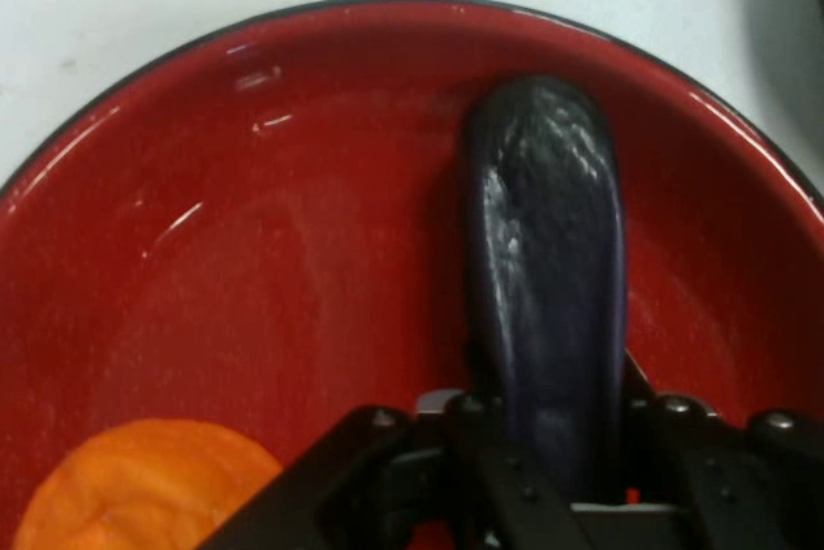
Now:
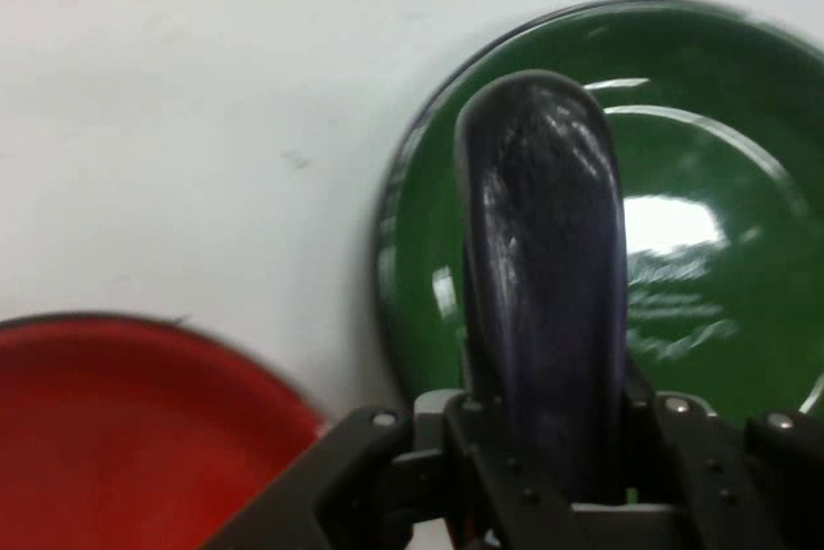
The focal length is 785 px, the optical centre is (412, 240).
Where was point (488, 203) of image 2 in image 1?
moved
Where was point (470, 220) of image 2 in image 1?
moved
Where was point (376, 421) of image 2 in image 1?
on the gripper
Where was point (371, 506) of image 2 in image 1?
on the gripper
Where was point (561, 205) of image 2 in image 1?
moved
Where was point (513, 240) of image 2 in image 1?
moved
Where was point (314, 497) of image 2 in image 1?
on the gripper
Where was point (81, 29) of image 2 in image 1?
out of view
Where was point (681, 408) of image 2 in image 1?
on the gripper
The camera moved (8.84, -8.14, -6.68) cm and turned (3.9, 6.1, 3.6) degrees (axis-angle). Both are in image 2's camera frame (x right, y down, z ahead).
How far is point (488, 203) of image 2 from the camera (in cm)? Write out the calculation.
Same point in image 1: it moved, so can't triangulate
Depth by eye: about 15.7 cm
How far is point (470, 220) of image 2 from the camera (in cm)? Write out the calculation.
Same point in image 1: it moved, so can't triangulate
Depth by eye: about 16.0 cm
